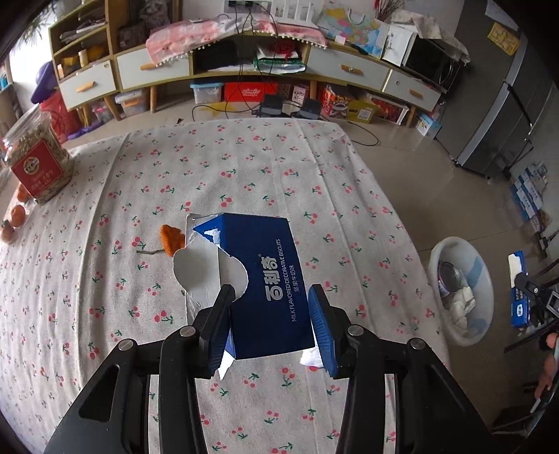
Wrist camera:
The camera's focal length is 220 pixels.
closer to camera: the counter located at (105, 210) or the torn biscuit box located at (259, 279)?
Answer: torn biscuit box
Report the depth difference of the surface at (342, 203) with respect to the surface at (225, 391). Answer in metres. Leave out the unit.
Answer: 0.114
How far does the surface at (332, 114) lie from the point of view of this shot? Answer in metres. Leave out the unit.
Answer: 1.002
is the surface at (178, 241) nearer to camera compared to the surface at (384, 138)
Answer: Yep.
Nearer to camera: the surface at (395, 118), or the surface at (102, 310)?
Answer: surface at (102, 310)
